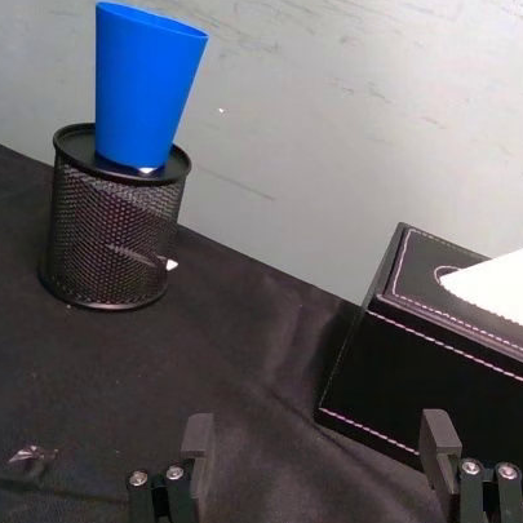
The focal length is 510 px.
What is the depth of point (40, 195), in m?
0.43
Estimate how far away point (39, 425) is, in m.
0.24
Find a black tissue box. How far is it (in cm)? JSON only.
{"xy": [513, 379], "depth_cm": 25.5}
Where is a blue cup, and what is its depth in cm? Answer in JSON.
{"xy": [141, 84], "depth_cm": 27.5}
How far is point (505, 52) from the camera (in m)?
0.56
